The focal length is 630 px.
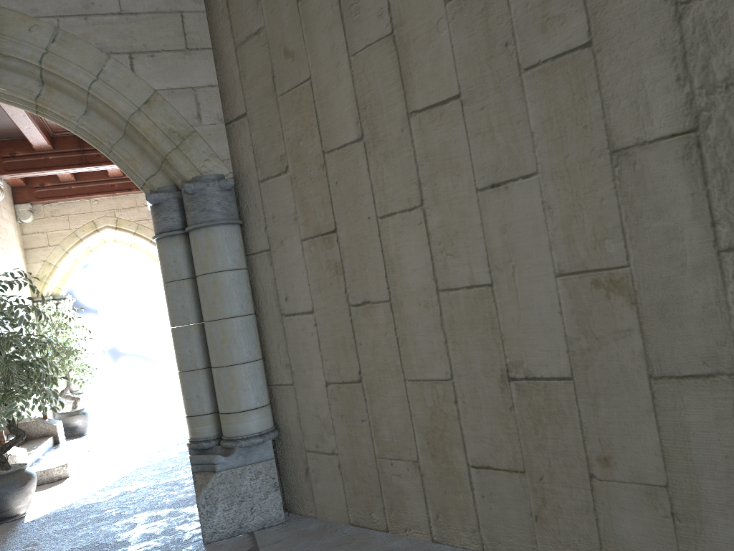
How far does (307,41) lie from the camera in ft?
9.11

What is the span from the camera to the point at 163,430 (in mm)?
6836

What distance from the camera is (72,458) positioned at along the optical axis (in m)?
5.41

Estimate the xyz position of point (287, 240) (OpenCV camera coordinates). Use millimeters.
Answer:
(-384, -309, 3050)

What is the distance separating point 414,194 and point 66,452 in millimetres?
4698

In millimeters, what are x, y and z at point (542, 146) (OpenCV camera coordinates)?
(572, -517, 2064)

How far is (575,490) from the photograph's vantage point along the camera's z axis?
213 cm

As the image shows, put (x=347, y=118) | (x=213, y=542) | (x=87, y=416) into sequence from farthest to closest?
(x=87, y=416), (x=213, y=542), (x=347, y=118)

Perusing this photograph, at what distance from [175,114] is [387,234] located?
51.9 inches

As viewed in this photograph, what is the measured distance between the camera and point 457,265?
7.75 ft

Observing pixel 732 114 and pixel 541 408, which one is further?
pixel 541 408

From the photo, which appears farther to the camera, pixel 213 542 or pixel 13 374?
pixel 13 374

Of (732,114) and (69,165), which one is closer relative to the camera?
(732,114)

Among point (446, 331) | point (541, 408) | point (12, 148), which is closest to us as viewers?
point (541, 408)

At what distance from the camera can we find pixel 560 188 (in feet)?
6.69

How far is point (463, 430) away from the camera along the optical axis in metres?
2.44

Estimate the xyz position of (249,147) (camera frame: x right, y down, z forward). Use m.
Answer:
(-0.58, -0.79, 3.16)

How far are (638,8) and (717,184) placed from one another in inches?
21.8

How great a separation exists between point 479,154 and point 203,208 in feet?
4.86

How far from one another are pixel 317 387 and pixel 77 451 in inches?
144

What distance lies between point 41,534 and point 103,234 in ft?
18.2

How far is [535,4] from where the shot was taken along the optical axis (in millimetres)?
2023

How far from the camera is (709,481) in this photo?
1.83 metres
